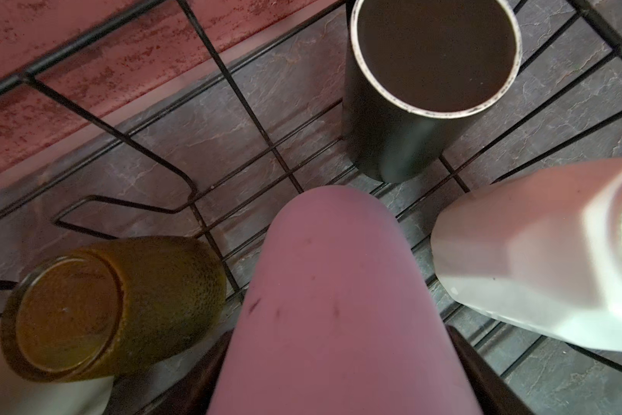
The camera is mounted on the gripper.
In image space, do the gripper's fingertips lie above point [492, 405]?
Yes
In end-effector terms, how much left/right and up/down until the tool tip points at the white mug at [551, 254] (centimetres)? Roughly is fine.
Right 8 cm; up 2 cm
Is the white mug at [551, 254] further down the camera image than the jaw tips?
No
